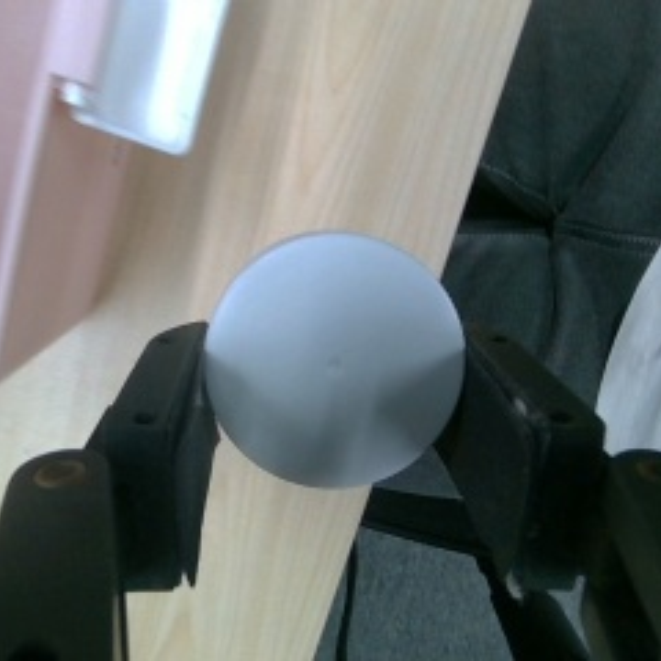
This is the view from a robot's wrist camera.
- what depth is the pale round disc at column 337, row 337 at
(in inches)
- Approximately 3.6 inches.
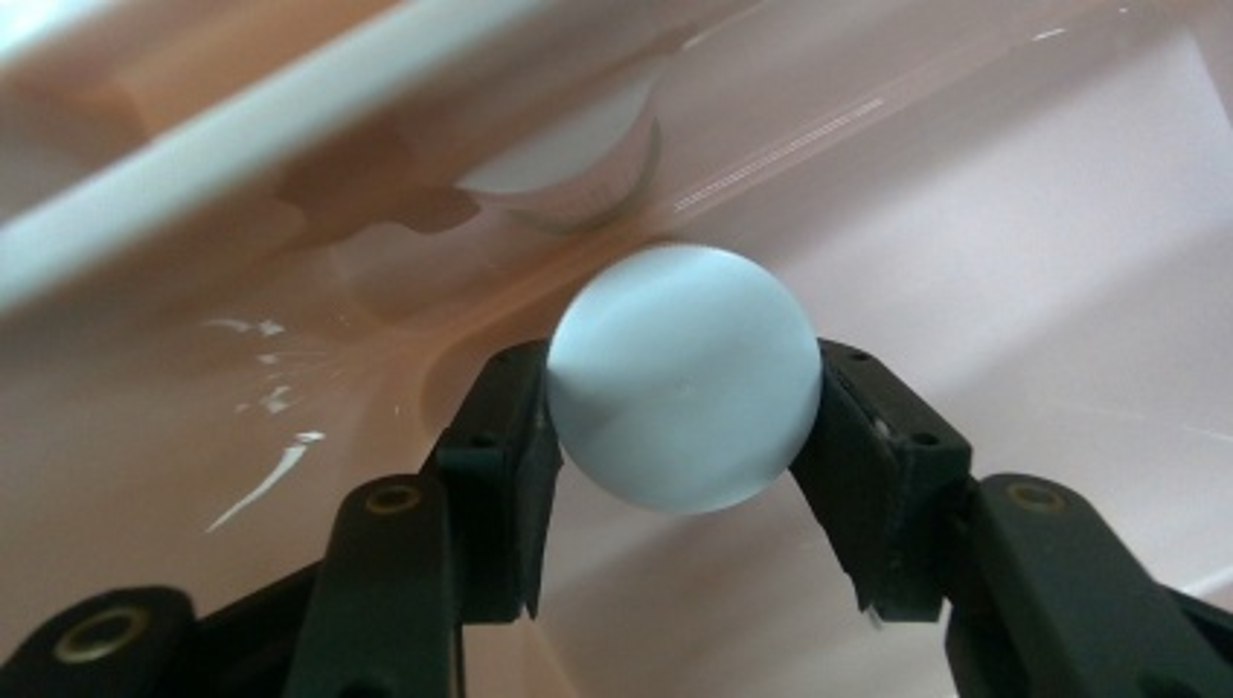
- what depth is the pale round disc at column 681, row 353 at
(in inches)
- Approximately 3.5 inches.
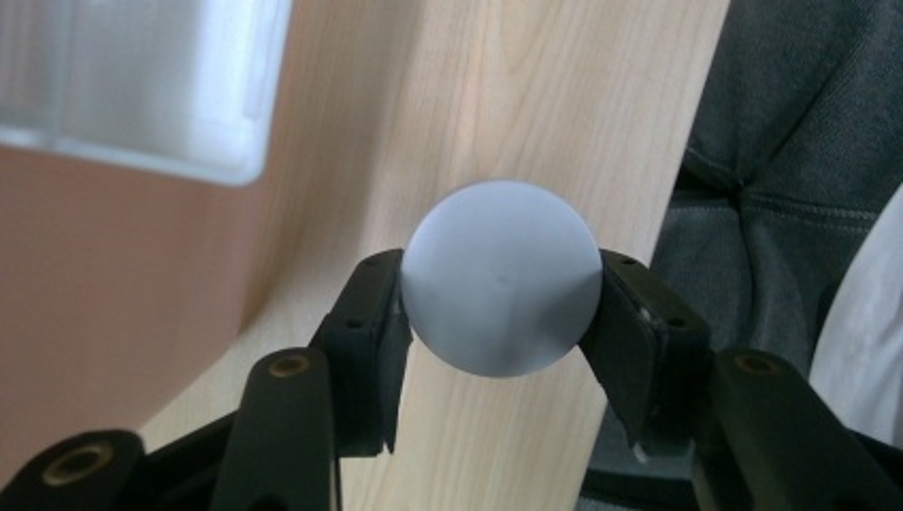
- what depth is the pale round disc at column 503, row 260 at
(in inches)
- Approximately 3.5 inches.
